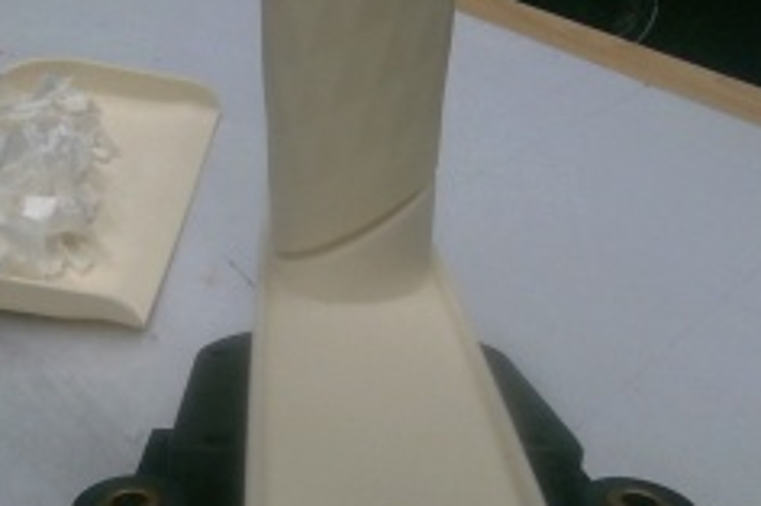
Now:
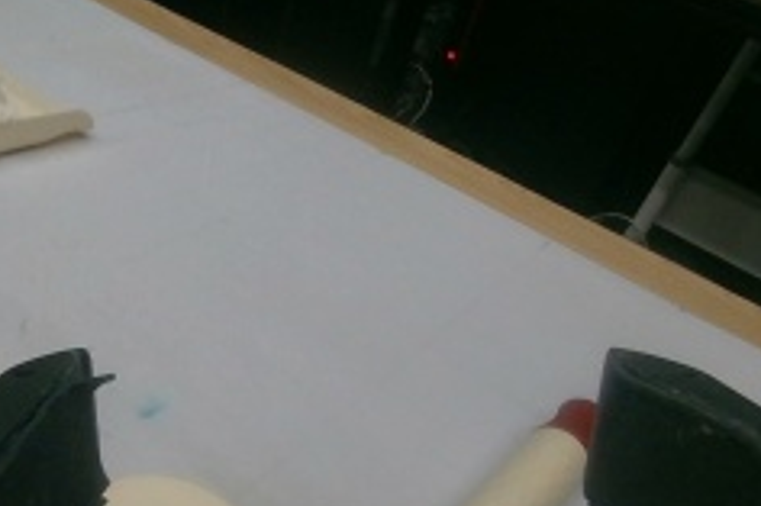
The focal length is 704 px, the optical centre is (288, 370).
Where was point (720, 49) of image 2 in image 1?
out of view
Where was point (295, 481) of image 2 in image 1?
[593, 449]
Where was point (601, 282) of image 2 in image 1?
out of view
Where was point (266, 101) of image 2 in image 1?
[508, 40]
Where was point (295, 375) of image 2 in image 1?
[579, 335]
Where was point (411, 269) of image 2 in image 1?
[696, 214]
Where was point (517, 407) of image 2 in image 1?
out of view
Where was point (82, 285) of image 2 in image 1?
hidden
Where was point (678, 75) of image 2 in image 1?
out of view
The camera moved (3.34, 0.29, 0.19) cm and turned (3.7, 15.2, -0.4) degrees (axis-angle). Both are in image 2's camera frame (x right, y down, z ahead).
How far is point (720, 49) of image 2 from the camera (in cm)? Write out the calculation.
In image 1: out of view, so can't triangulate
Depth by eye ≈ 133.4 cm
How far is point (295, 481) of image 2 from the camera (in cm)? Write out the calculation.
In image 1: (593, 449)
Lens distortion: small
Without the rotation = (593, 449) rotated by (-3.7, -15.2, 0.4) degrees = (391, 490)
Parallax in x = 391 - 295 = 96 px
Pixels from centre = 391 - 288 = 103 px
Depth = (focal length × move right - pixels from centre × move ahead) / parallax = (704 × 3.34 - 103 × 0.19) / 96 = (2351.36 - 19.57) / 96 = 2331.79 / 96 = 24.3 cm
